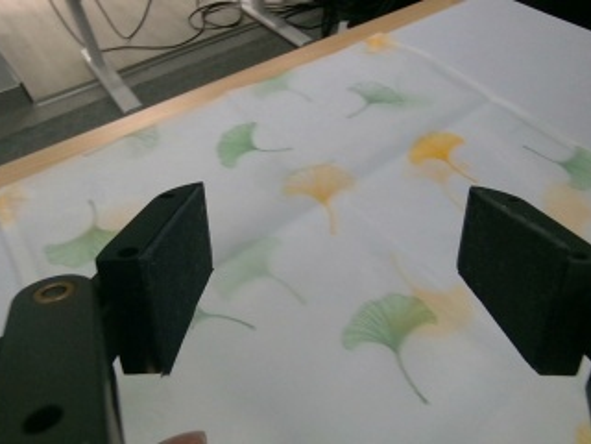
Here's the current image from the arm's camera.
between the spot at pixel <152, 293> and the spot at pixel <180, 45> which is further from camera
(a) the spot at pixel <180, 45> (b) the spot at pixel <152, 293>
(a) the spot at pixel <180, 45>

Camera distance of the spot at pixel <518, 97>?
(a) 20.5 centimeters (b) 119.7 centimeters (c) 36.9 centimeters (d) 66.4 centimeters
(c) 36.9 centimeters

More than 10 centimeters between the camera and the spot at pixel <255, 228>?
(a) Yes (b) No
(a) Yes

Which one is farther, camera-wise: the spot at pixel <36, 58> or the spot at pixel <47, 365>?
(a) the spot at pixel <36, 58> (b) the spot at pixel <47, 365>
(a) the spot at pixel <36, 58>

